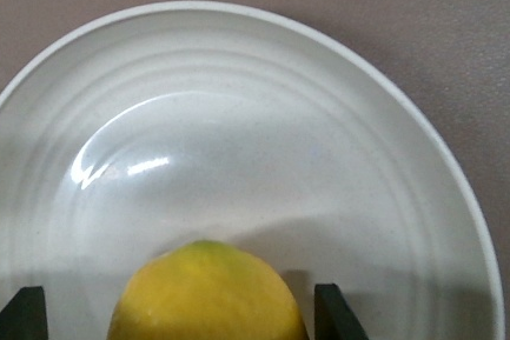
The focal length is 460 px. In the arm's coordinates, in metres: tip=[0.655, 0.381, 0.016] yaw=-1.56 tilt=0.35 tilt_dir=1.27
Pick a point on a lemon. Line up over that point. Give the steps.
Lemon: at (206, 326)
Spot straight below the gripper: (181, 291)
Error right in the image ≈ 0.021 m
Error up in the image ≈ 0.005 m, after correcting for the viewing angle (in raw pixels, the point is below the landing spot)
Image right, in the arm's axes = (cos(yaw), sin(yaw)) = (cos(-1.56), sin(-1.56)) = (0.011, -1.000)
Image up, in the arm's axes = (-sin(yaw), cos(yaw)) = (1.000, 0.011)
Move = error right × image right + error up × image up = 0.021 × (0.011, -1.000) + 0.005 × (1.000, 0.011) = (0.005, -0.021) m
Goal = tip + move = (0.655, 0.381) + (0.005, -0.021) = (0.660, 0.360) m
Distance to move = √(0.005² + (-0.021)²) = 0.022 m
Lined up before moving (within 0.02 m)? 0.022 ≥ 0.02, so no
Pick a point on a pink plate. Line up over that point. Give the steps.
Pink plate: at (220, 147)
Spot straight below the gripper: (181, 291)
Error right in the image ≈ 0.014 m
Error up in the image ≈ 0.052 m
Image right, in the arm's axes = (cos(yaw), sin(yaw)) = (cos(-1.56), sin(-1.56)) = (0.011, -1.000)
Image up, in the arm's axes = (-sin(yaw), cos(yaw)) = (1.000, 0.011)
Move = error right × image right + error up × image up = 0.014 × (0.011, -1.000) + 0.052 × (1.000, 0.011) = (0.052, -0.013) m
Goal = tip + move = (0.655, 0.381) + (0.052, -0.013) = (0.707, 0.368) m
Distance to move = √(0.052² + (-0.013)²) = 0.054 m
Lined up before moving (within 0.02 m)? 0.054 ≥ 0.02, so no
